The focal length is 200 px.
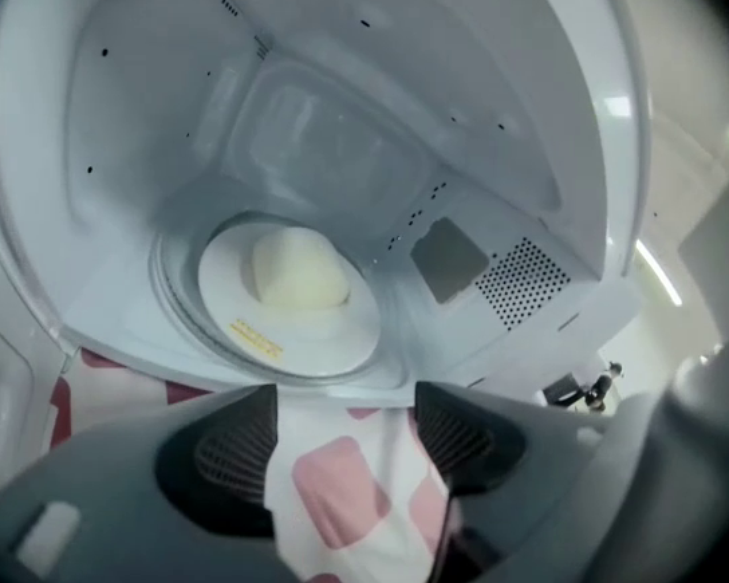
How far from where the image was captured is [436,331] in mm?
213

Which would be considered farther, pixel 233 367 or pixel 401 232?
pixel 401 232

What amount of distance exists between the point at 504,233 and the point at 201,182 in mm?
340

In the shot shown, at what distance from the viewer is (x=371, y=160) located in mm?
260

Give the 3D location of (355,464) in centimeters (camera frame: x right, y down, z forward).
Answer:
(-0.4, 15.3, 14.9)

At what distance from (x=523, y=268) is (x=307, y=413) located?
0.227 metres

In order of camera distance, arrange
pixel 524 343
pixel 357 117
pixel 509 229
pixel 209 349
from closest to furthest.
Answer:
pixel 209 349, pixel 524 343, pixel 509 229, pixel 357 117

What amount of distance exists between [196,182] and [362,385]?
278 mm

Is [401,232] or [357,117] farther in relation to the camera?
[401,232]

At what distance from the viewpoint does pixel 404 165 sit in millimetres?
272

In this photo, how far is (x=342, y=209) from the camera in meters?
0.303

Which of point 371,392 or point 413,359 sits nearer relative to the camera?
point 371,392

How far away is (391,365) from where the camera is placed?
0.188 meters

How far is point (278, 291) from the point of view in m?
0.134

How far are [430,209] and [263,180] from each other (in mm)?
248

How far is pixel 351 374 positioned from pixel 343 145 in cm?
28.0

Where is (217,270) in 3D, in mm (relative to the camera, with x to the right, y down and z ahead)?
(-104, -15, 121)

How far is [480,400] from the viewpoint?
0.208ft

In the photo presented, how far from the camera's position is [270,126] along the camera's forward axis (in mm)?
196

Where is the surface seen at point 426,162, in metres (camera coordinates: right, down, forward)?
(0.098, -0.194, 0.272)

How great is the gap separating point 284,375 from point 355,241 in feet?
0.816

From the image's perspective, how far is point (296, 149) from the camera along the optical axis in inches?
9.00

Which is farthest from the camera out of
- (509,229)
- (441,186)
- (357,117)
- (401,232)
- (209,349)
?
(401,232)
